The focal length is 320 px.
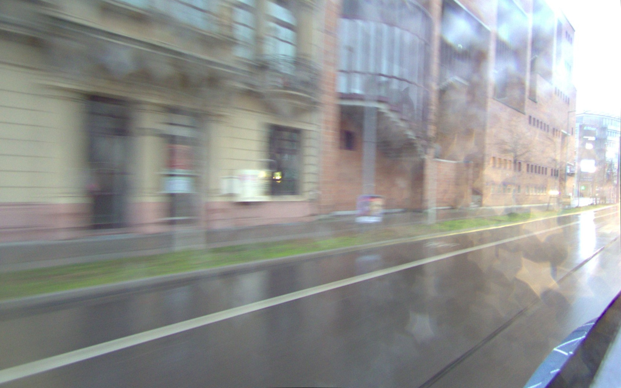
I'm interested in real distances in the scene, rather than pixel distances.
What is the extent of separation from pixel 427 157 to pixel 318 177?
8.62 metres

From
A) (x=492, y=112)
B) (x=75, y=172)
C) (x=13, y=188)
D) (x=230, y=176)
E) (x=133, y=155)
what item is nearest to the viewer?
(x=13, y=188)

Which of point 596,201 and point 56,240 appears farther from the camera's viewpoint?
point 596,201

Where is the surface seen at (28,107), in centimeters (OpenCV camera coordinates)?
(-620, -179, 718)

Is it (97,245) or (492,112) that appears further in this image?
(492,112)

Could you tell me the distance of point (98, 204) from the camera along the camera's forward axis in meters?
8.51

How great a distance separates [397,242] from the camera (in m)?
9.63

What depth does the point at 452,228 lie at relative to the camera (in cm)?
1249

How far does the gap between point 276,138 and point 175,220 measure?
4.45 metres

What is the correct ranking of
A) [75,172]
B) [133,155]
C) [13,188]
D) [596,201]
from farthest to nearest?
[596,201], [133,155], [75,172], [13,188]

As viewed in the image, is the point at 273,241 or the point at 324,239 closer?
the point at 273,241

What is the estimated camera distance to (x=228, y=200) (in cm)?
1039

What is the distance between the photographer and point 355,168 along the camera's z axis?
16.1 meters

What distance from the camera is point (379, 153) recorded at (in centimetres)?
1726

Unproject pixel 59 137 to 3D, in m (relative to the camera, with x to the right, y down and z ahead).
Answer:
(-5.70, -1.17, 7.42)

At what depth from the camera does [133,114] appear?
8930 mm

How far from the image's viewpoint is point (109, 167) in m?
8.67

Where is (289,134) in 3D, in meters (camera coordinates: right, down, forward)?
(-0.68, -2.21, 13.32)

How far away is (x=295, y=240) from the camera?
877 centimetres

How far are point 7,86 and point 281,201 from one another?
7.77 metres

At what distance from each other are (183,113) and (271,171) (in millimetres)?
3613

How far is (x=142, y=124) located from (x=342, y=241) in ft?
20.5

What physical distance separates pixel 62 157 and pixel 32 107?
1.19 meters
